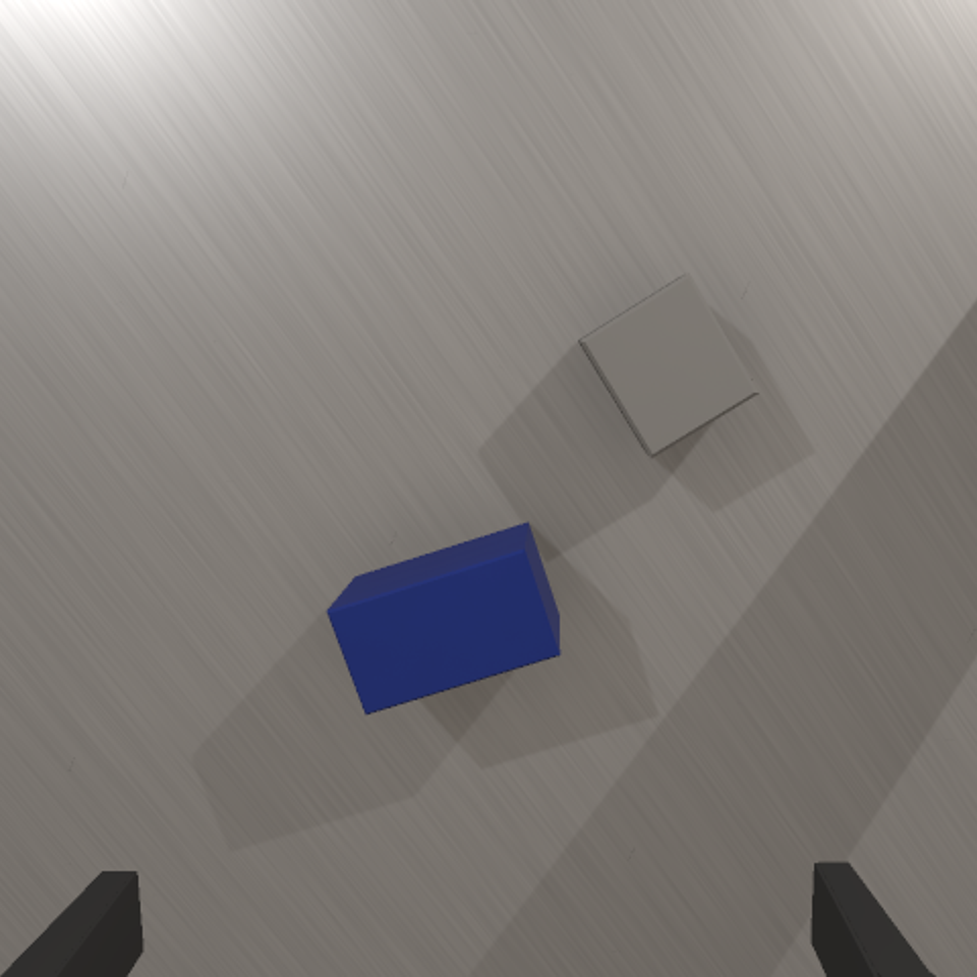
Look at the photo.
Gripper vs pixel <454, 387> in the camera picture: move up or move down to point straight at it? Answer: up
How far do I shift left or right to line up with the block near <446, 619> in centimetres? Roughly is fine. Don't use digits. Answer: two centimetres left
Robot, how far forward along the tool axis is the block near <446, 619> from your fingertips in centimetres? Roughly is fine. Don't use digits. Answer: seventeen centimetres
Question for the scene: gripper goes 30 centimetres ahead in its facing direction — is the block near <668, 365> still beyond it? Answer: no
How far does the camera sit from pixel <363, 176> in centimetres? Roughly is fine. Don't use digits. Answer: thirty-two centimetres
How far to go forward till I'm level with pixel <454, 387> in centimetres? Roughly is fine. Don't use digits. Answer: twenty-one centimetres
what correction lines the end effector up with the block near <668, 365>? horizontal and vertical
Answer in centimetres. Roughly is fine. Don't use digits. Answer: five centimetres right, eight centimetres up
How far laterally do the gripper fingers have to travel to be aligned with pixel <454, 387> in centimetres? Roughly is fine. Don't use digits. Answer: two centimetres left
